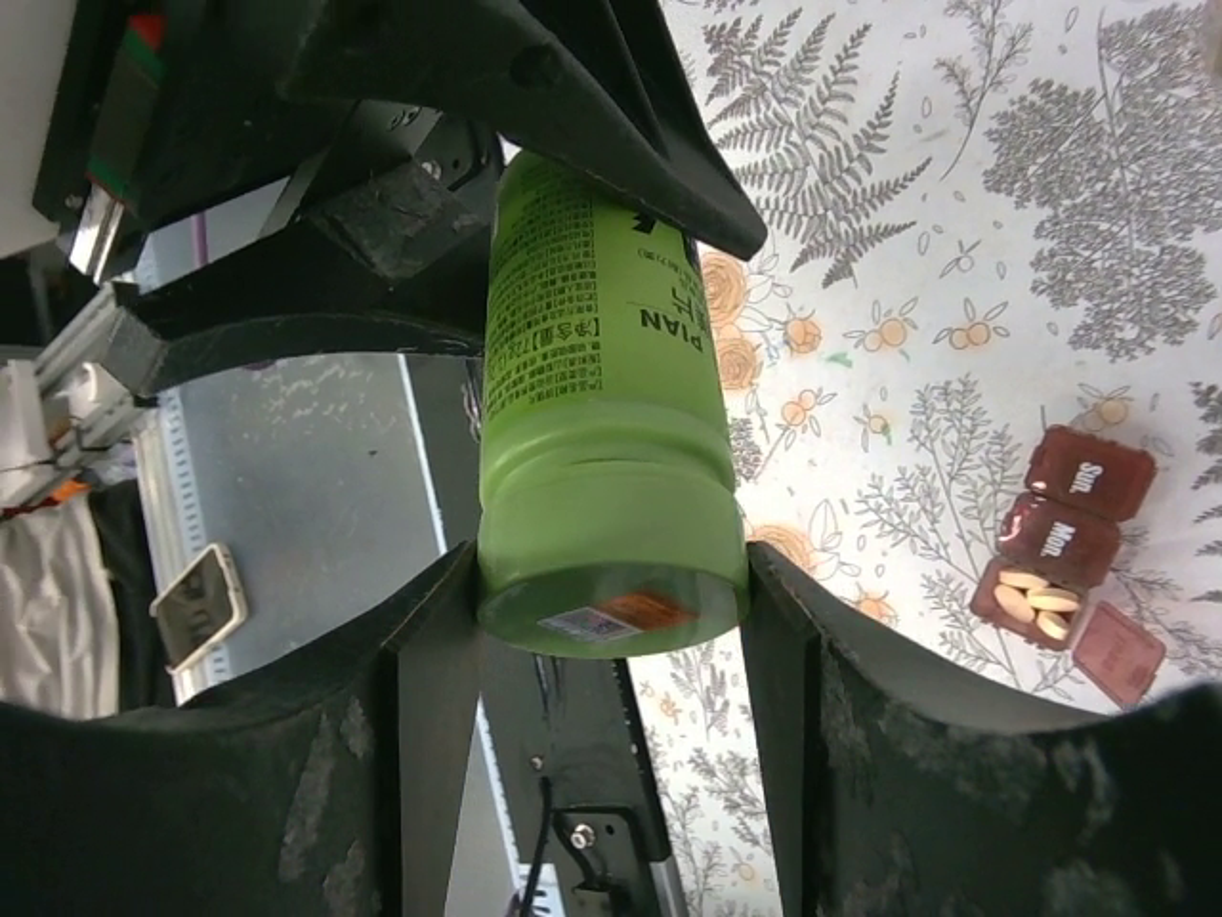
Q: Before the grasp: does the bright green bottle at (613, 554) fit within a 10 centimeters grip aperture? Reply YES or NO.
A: YES
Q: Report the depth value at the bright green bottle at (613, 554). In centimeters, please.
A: 11.5
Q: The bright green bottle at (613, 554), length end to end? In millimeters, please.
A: 92
